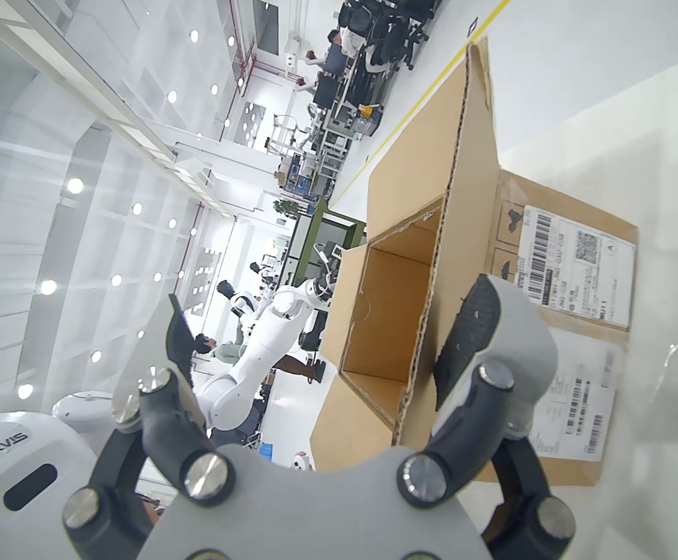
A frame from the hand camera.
Tell me: the spot at pixel x=336, y=433 or the spot at pixel x=260, y=426, which is nearer the camera?
1) the spot at pixel x=336, y=433 2) the spot at pixel x=260, y=426
=> 1)
Tell me: the spot at pixel x=253, y=112 or the spot at pixel x=379, y=124, which is nearer the camera?
1) the spot at pixel x=379, y=124 2) the spot at pixel x=253, y=112
=> 1)
Tell me: the spot at pixel x=499, y=233 or the spot at pixel x=591, y=37, which is nearer the camera?
1) the spot at pixel x=591, y=37 2) the spot at pixel x=499, y=233
=> 2)
